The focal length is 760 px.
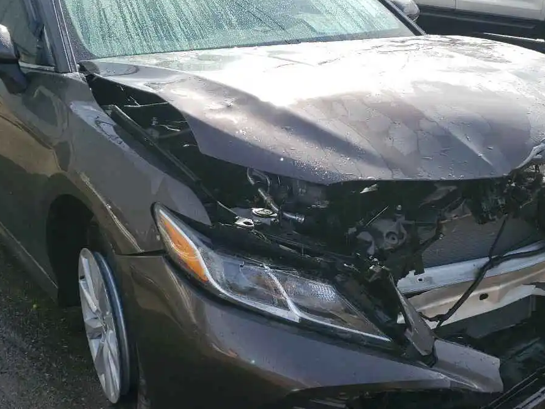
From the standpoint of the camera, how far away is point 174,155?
2.36 metres

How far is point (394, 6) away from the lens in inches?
151

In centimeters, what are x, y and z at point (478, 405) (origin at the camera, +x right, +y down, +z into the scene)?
(59, 58, 218)

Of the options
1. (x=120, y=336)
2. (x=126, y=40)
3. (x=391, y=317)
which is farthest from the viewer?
(x=126, y=40)

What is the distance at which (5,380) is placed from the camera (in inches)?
119

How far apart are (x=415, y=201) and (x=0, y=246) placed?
9.00ft

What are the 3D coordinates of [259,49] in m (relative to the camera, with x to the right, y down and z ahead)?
(-0.05, -0.61, 3.03)

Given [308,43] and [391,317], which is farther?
[308,43]

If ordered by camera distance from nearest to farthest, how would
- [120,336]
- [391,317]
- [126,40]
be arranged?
[391,317] < [120,336] < [126,40]

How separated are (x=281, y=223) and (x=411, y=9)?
2135 mm

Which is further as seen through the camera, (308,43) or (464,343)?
(308,43)

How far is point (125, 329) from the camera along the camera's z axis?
8.02 feet

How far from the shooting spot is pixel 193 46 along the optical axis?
3062 millimetres

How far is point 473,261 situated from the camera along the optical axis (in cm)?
242

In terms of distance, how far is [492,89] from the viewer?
8.24 feet

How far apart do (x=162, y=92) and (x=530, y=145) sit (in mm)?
1120

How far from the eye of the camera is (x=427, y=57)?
9.67 feet

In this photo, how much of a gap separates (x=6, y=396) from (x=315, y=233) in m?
1.49

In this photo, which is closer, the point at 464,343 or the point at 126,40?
the point at 464,343

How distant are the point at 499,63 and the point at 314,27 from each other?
0.87 m

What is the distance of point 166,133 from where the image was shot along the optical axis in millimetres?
2439

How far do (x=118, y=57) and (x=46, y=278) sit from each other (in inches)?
36.2

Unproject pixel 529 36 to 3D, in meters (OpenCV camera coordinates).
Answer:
(2.97, -1.94, 8.86)
